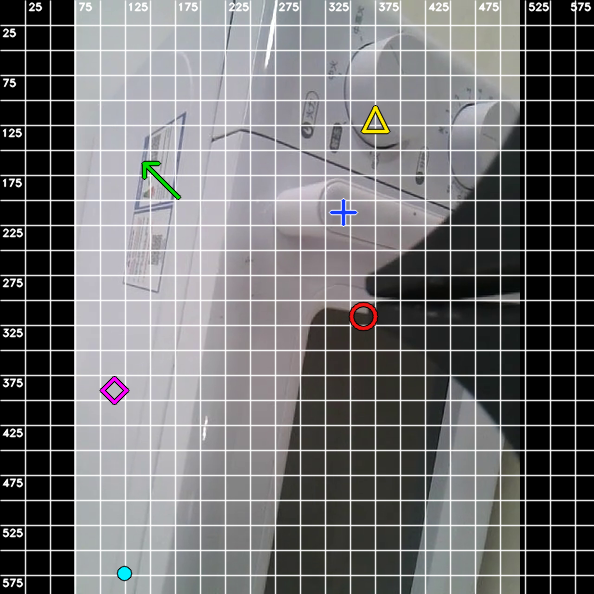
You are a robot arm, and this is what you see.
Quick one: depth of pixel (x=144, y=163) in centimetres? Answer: 28.1 centimetres.
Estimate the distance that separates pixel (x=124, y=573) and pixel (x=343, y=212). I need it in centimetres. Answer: 20.0 centimetres.
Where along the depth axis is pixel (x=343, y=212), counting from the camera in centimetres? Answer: 16.9 centimetres.
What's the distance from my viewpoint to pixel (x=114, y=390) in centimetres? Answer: 27.7 centimetres.
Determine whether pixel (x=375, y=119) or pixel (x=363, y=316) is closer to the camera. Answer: Pixel (x=375, y=119).
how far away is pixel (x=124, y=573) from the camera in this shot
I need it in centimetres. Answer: 22.3 centimetres.
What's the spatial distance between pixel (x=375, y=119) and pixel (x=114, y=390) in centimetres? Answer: 20.8 centimetres.
